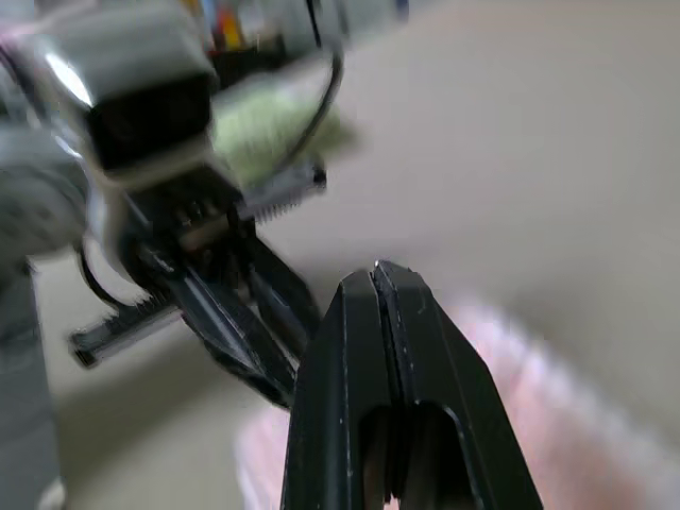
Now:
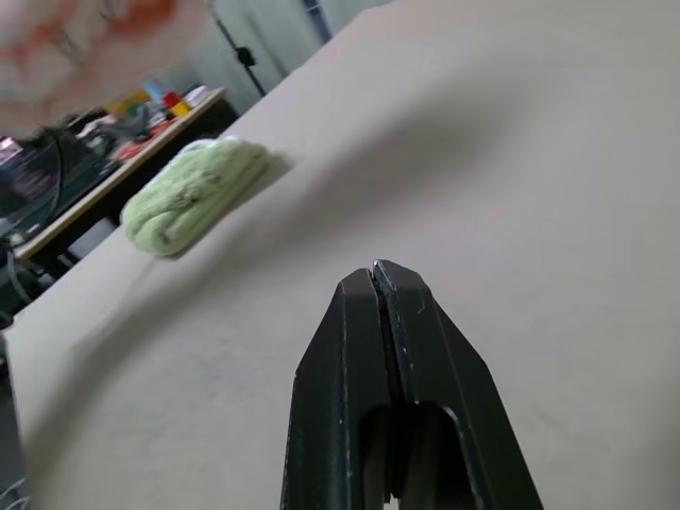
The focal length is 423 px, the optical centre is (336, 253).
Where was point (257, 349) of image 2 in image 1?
hidden
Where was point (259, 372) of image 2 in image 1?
hidden
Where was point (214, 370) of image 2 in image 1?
hidden
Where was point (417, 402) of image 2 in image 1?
on the gripper
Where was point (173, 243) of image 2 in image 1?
hidden
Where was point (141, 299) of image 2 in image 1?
hidden
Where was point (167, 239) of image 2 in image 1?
hidden
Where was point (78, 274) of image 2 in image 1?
hidden
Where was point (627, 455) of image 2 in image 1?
out of view
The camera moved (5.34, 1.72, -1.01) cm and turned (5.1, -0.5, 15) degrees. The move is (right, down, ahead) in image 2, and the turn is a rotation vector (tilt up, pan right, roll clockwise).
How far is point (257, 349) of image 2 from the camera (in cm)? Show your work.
In image 1: hidden, so can't triangulate
Depth: about 25.4 cm
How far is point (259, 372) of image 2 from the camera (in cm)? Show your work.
In image 1: hidden, so can't triangulate
Depth: about 23.8 cm
